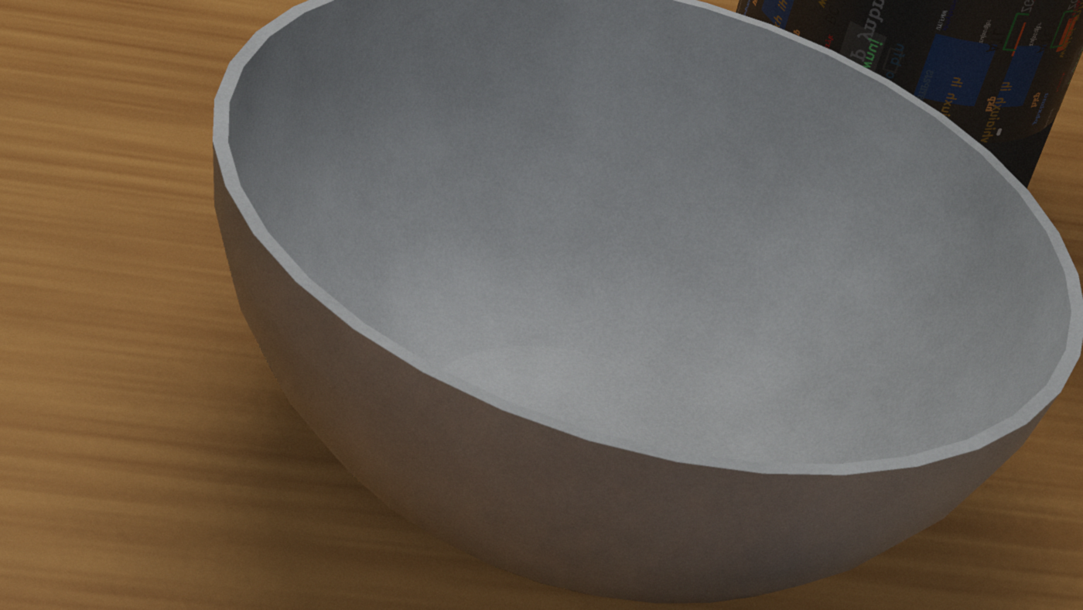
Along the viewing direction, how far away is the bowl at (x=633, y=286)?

23.1 inches.

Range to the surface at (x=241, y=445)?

20.6 inches.

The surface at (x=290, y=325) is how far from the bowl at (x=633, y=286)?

5.7 inches.

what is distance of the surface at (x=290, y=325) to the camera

18.0 inches.

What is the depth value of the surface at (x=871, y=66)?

24.2 inches.

